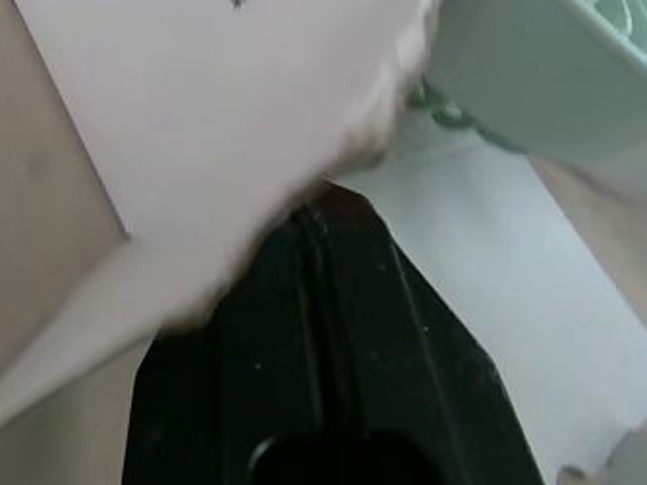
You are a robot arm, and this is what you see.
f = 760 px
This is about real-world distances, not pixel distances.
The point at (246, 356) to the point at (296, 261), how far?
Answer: 1.2 centimetres.
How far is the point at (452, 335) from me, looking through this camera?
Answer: 7.0 centimetres.
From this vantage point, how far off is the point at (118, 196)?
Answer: 11.5 centimetres.
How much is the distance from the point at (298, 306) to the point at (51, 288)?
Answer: 5.2 centimetres.
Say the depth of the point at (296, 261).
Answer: 7.4 centimetres.
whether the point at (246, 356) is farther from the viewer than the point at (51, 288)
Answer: No.
